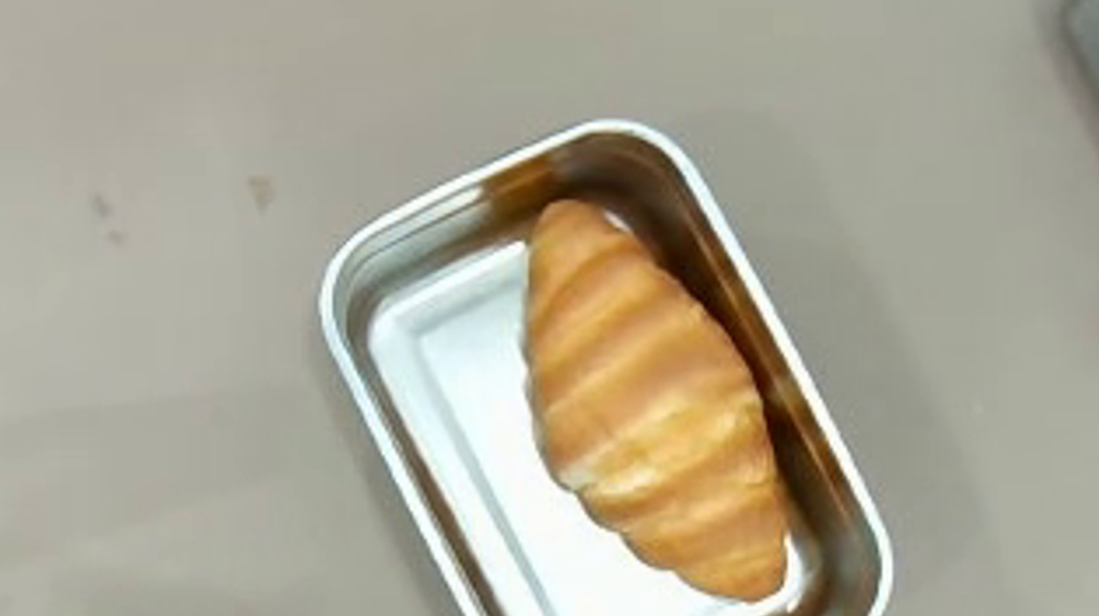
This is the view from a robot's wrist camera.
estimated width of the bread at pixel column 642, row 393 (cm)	6.8
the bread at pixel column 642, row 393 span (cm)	12.5
